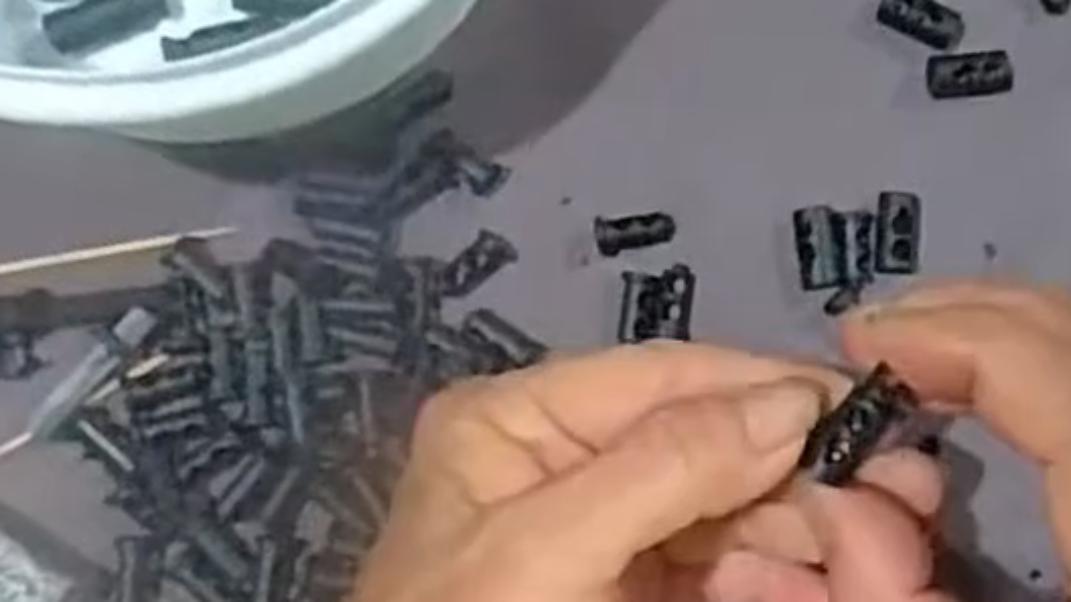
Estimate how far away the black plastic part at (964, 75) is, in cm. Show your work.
Opposite edges: (925, 78), (1014, 72)
Physical size ~ 2.1 cm
Size in pixels = sqrt((1014 - 925)**2 + (78 - 72)**2) = 89 px
Focal length ~ 1350 px
Distance from the camera = focal length * physical size / size in pixels = 1350 * 2.1 / 89 = 31.9 cm
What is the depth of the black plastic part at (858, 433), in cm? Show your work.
Opposite edges: (901, 381), (810, 477)
Physical size ~ 2.4 cm
Size in pixels = sqrt((901 - 810)**2 + (477 - 381)**2) = 132 px
Distance from the camera = focal length * physical size / size in pixels = 1350 * 2.4 / 132 = 24.5 cm
